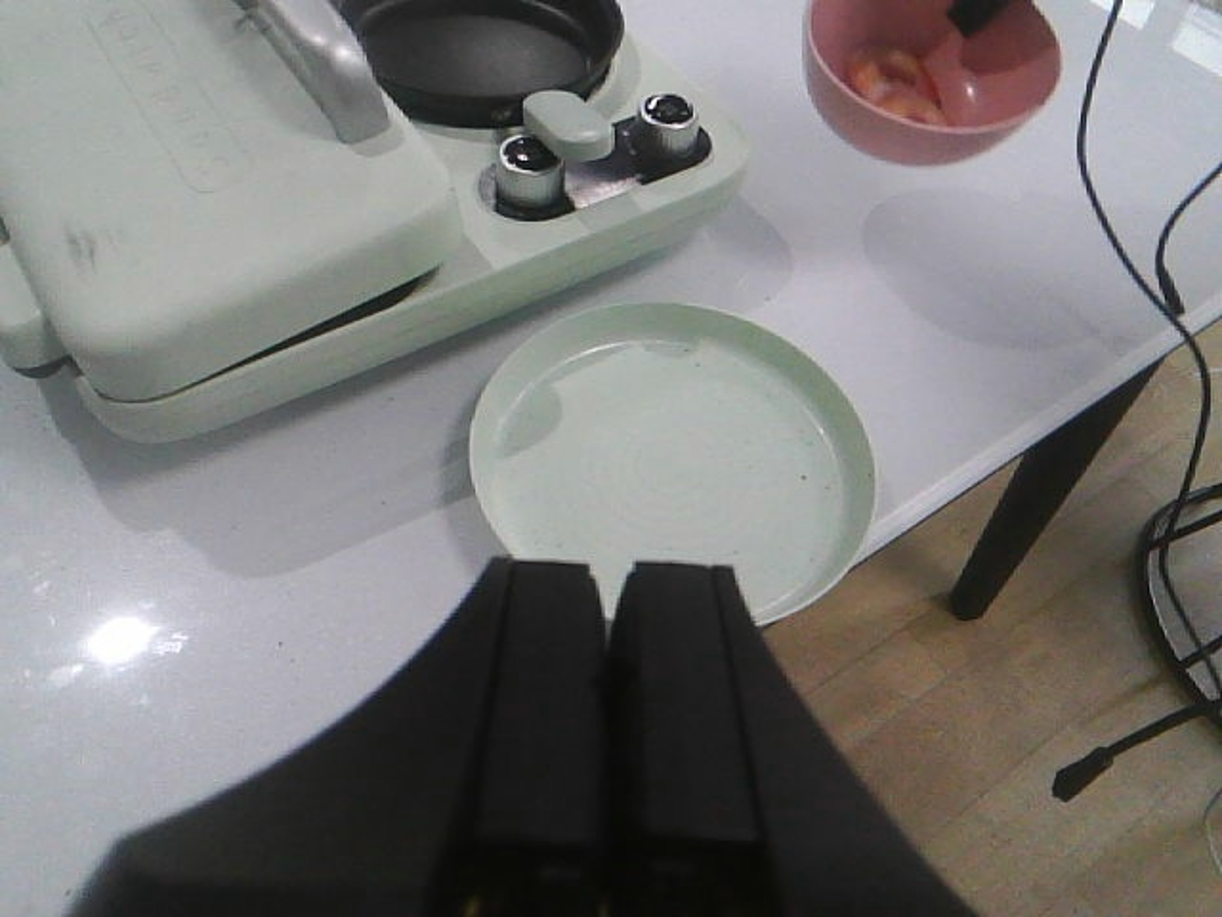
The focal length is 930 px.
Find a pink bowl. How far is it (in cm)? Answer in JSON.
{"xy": [995, 77], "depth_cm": 51.0}
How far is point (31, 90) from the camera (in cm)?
41.0
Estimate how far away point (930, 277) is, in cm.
54.5
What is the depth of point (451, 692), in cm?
8.5
